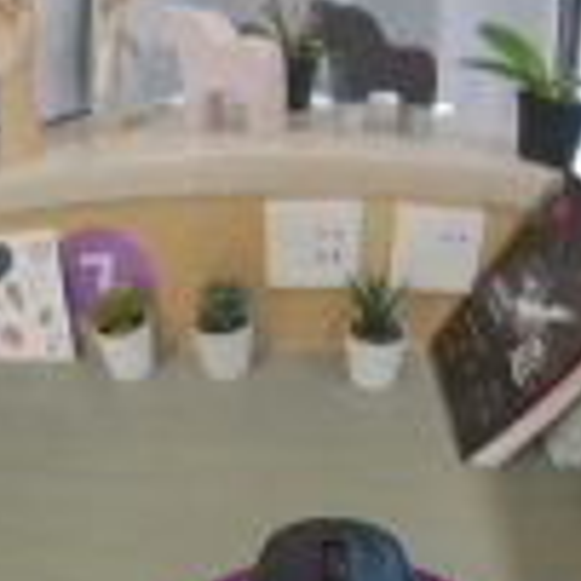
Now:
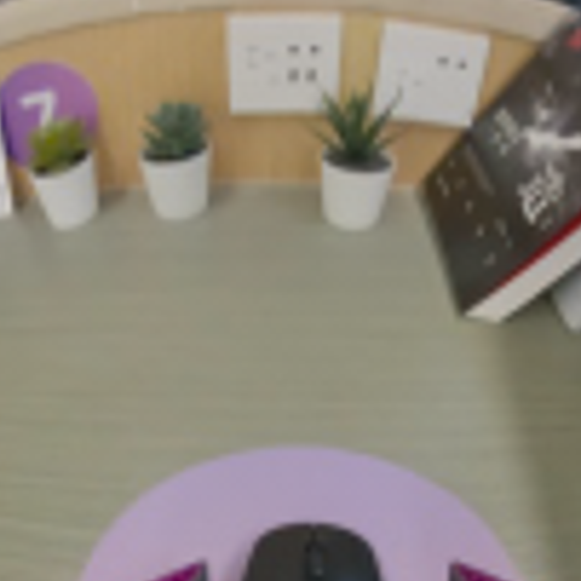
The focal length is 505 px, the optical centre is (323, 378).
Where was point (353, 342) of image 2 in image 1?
[376, 489]
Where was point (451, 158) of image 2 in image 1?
[456, 320]
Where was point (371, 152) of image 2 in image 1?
[387, 325]
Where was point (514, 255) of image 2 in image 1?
[507, 411]
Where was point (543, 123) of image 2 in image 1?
[530, 293]
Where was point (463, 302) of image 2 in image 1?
[465, 449]
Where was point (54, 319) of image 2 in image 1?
[125, 464]
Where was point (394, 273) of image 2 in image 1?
[408, 428]
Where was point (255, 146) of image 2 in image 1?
[289, 315]
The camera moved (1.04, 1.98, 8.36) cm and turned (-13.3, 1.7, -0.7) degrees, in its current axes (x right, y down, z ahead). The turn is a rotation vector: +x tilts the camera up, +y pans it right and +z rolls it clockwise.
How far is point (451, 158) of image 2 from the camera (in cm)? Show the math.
Match in image 1: (456, 320)
Lens distortion: too large to triangulate
Depth by eye ~ 41.1 cm
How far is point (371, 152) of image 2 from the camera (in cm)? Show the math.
Match in image 1: (387, 325)
Lens distortion: too large to triangulate
Depth by eye ~ 37.4 cm
